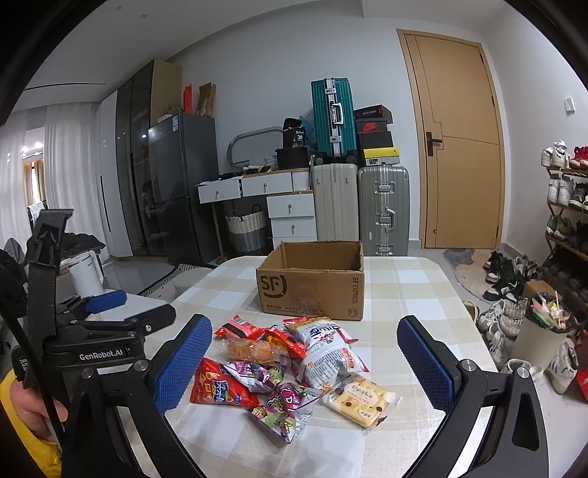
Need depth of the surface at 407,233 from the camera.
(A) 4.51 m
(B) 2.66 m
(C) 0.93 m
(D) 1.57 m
(D)
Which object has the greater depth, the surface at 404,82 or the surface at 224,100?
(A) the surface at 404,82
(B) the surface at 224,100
(B)
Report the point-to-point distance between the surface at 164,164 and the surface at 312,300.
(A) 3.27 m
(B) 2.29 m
(B)
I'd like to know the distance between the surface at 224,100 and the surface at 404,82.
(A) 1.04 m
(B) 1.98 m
(B)
